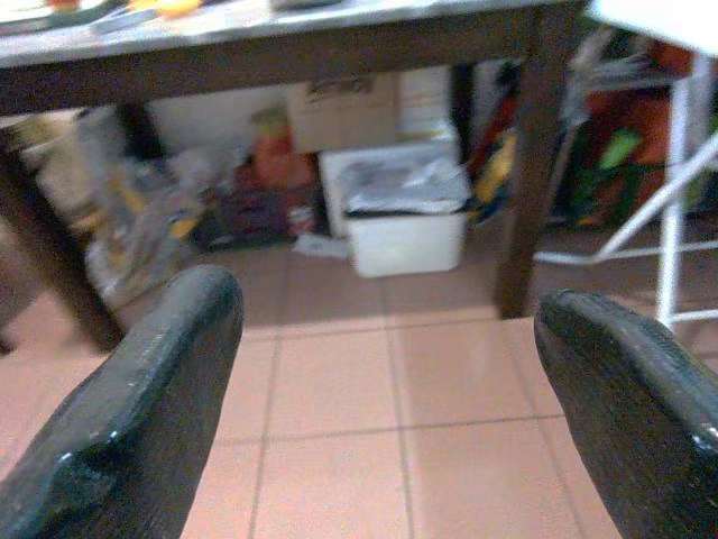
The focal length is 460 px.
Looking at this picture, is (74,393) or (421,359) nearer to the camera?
(74,393)

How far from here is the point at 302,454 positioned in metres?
0.896

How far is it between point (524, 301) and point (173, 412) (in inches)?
42.73

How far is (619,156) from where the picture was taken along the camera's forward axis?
111.3cm

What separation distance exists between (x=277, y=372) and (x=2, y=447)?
0.587 metres

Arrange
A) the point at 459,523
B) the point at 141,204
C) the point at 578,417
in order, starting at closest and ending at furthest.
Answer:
the point at 578,417 → the point at 459,523 → the point at 141,204

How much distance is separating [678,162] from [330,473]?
86.9 centimetres

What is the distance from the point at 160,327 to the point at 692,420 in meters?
0.077

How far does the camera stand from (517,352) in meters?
1.031

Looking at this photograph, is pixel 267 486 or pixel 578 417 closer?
pixel 578 417

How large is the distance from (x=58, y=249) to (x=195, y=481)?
1.067 metres

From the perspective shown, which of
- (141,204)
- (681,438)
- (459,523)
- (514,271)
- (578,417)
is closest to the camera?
(681,438)

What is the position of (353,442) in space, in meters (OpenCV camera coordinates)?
(-0.019, 0.344, 0.905)

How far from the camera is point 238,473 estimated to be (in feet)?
2.880

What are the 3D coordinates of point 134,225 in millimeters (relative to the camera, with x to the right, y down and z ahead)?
(-613, -118, 1213)

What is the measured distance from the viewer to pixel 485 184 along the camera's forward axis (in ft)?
4.082

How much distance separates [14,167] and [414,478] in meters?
0.951

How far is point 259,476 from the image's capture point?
870 mm

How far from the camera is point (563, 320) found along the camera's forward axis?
0.300ft

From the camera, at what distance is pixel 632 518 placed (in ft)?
0.232

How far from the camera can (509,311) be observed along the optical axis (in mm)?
1093

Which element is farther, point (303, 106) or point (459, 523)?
point (303, 106)

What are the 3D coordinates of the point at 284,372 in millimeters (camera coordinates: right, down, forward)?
(-182, 237, 1053)
